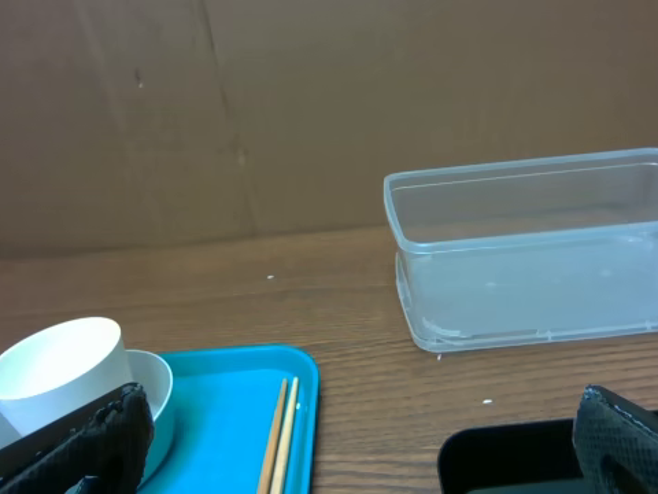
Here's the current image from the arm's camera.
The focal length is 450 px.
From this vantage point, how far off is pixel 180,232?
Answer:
26.2 inches
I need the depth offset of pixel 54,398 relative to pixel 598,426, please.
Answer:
7.0 inches
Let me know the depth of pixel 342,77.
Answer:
21.7 inches
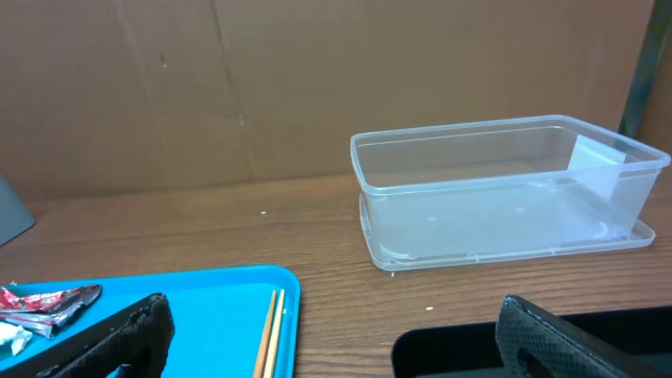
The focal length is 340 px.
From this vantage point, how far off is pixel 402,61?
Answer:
21.8 inches
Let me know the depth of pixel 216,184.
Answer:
25.7 inches
